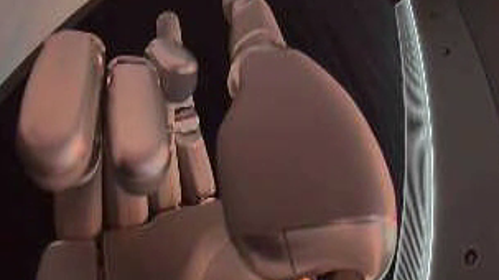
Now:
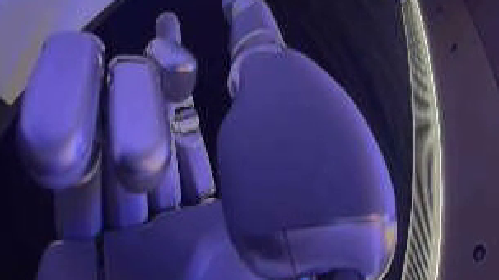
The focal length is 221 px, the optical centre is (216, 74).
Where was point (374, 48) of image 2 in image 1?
[367, 51]
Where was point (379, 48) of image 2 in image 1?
[372, 52]
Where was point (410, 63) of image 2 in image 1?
[403, 66]
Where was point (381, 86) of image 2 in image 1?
[373, 89]
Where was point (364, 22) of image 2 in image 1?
[357, 25]
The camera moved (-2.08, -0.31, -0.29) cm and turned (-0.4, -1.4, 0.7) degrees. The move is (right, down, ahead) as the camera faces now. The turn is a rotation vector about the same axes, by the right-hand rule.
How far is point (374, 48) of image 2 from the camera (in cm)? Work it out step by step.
Same point in image 1: (367, 51)
Lens distortion: too large to triangulate
Depth: about 123.7 cm
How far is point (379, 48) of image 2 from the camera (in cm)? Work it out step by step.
Same point in image 1: (372, 52)
Lens distortion: too large to triangulate
Depth: about 128.1 cm
